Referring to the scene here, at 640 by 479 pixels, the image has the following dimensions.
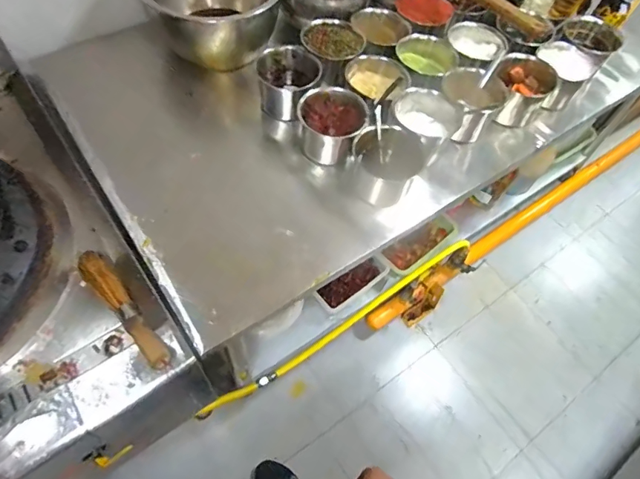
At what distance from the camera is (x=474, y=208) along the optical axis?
1.53 m

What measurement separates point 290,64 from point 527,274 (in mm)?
1192

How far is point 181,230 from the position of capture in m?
0.79

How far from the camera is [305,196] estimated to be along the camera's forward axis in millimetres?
863

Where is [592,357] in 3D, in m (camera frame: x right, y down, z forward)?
(0.916, 0.397, 1.487)

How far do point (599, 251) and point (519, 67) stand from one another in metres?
1.08

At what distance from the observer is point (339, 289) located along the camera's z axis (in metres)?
1.27

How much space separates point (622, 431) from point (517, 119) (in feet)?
3.40

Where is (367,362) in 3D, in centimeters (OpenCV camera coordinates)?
(15.2, 39.7, 143.0)

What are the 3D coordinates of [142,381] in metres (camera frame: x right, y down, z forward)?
(-0.247, 0.198, 0.618)

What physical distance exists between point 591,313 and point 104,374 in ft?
5.33

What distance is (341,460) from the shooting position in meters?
1.29

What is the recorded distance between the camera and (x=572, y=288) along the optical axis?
1.66 m

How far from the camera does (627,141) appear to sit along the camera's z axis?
70.80 inches

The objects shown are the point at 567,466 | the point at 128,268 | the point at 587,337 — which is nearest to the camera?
the point at 128,268

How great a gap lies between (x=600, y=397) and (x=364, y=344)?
754 mm

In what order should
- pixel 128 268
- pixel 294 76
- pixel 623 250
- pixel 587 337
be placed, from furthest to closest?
pixel 623 250 > pixel 587 337 > pixel 294 76 > pixel 128 268

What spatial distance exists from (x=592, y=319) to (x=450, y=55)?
118.5 cm

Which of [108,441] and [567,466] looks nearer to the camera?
[108,441]

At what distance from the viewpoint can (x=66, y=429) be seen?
1.891 ft

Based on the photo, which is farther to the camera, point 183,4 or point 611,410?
point 611,410

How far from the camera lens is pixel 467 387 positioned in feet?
4.60

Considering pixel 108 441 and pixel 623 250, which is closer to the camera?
pixel 108 441
